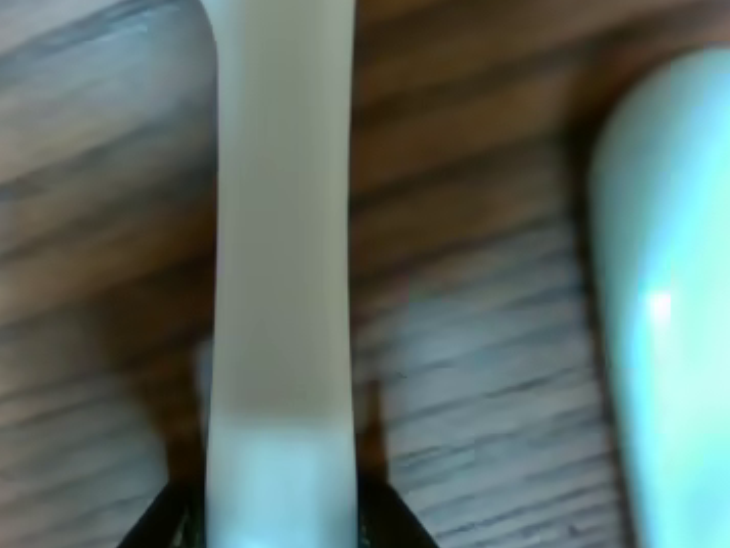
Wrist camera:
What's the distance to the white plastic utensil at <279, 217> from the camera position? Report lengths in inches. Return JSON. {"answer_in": 2.8}
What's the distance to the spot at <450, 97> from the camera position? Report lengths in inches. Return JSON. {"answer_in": 2.8}
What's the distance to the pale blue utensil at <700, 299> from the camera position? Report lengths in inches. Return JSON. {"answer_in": 2.9}
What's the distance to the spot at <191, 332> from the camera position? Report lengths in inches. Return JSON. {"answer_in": 3.2}
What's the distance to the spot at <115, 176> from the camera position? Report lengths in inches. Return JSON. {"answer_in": 2.7}
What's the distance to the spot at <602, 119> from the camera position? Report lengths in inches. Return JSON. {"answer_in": 2.9}
